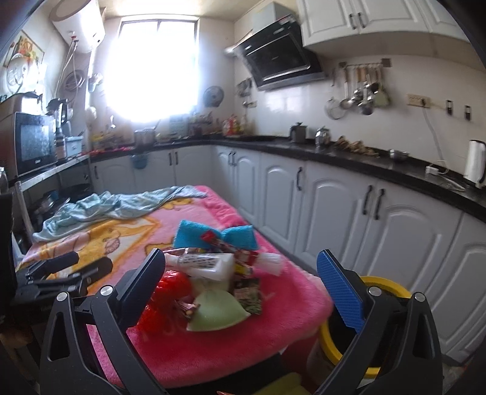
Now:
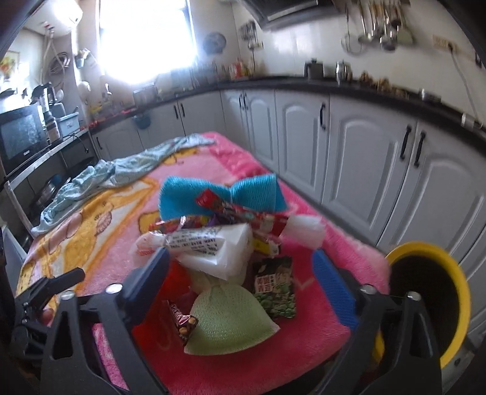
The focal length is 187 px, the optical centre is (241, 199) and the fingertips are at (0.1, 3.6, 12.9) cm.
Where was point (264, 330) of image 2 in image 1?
[240, 315]
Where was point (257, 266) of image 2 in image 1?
[236, 283]
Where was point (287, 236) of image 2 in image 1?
[257, 266]
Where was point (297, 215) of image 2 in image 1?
[264, 253]
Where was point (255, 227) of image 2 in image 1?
[236, 257]
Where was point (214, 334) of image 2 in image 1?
[209, 317]
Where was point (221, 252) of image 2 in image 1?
[217, 265]
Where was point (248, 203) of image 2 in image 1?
[232, 242]
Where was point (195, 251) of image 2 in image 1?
[199, 266]
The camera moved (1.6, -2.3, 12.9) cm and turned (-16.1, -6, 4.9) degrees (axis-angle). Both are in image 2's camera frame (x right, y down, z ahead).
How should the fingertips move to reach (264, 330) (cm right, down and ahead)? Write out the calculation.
In image 1: (240, 315)
Lens distortion: large, but it mostly cancels out here
With the camera's turn undone = (240, 315) rotated by (16.1, 6, -4.9) degrees = (265, 251)
Parallax in y = 251 − 330 = -79 px
Pixels from centre = 251 − 199 = 52 px
Depth = (focal length × move down − pixels from centre × move ahead) / parallax = (187 × (-2.3) − 52 × 12.9) / (-79) = (-430.1 − 670.8) / (-79) = -1100.9 / (-79) = 13.9 cm
Right of the camera ≈ 2.1 cm
Down from the camera ≈ 11.9 cm
Offset = (right, down, depth) − fingertips = (2.1, 11.9, 13.9) − (0.1, 3.6, 12.9) = (2.0, 8.3, 1.0) cm
If I closed now, would that point be between the fingertips? no
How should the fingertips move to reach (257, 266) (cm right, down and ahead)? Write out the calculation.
In image 1: (236, 283)
Lens distortion: too large to triangulate
Depth ≈ 21.7 cm
Right of the camera ≈ 1.9 cm
Down from the camera ≈ 8.2 cm
Offset = (right, down, depth) − fingertips = (1.9, 8.2, 21.7) − (0.1, 3.6, 12.9) = (1.8, 4.6, 8.8) cm
If I closed now, would that point be between the fingertips? no
